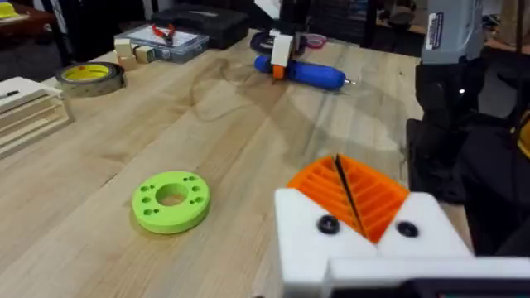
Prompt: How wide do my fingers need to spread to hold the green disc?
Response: 86 millimeters, roughly.

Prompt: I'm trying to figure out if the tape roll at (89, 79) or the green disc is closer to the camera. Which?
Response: The green disc, by the look of it.

